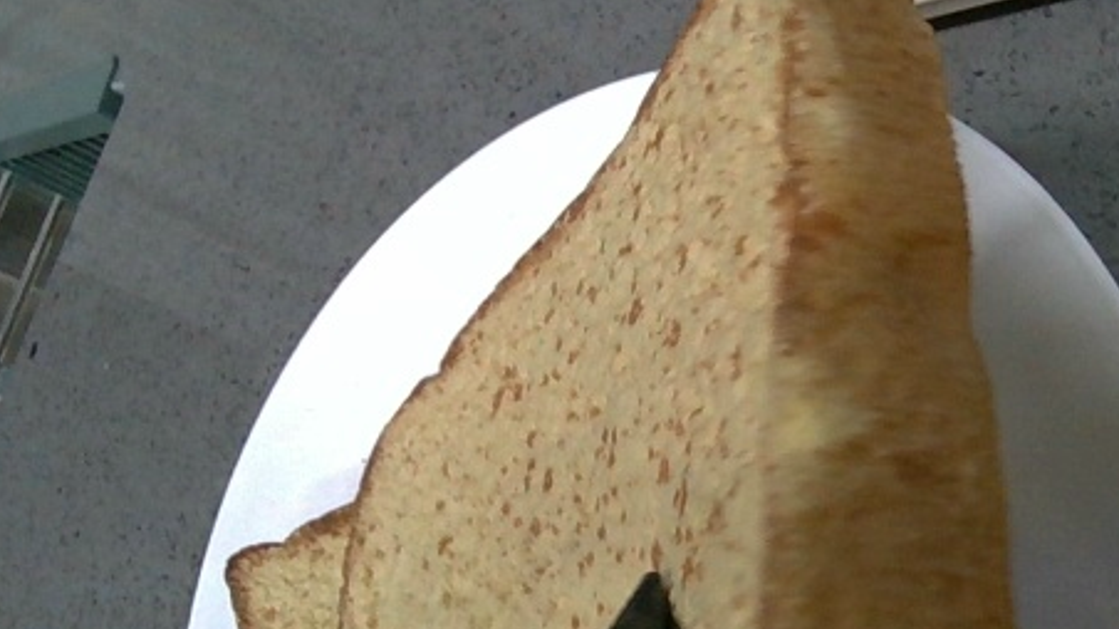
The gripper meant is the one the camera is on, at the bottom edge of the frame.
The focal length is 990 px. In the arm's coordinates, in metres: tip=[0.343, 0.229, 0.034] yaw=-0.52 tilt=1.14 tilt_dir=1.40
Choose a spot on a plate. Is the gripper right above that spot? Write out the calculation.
Plate: pixel (1110, 548)
Going straight down, the gripper lands at: (734, 602)
Offset right in the picture ≈ 0.023 m
Offset up in the picture ≈ 0.021 m
Picture right, in the arm's axes = (cos(yaw), sin(yaw)) = (cos(-0.52), sin(-0.52)) = (0.868, -0.497)
Picture up, in the arm's axes = (-sin(yaw), cos(yaw)) = (0.497, 0.868)
Move = offset right * picture right + offset up * picture up = 0.023 * (0.868, -0.497) + 0.021 * (0.497, 0.868) = (0.030, 0.007) m
Target = tip + move = (0.343, 0.229) + (0.030, 0.007) = (0.373, 0.236) m
Length of the move = sqrt(0.030^2 + 0.007^2) = 0.031 m
Lined up (within 0.02 m)? 0.031 >= 0.02, so no
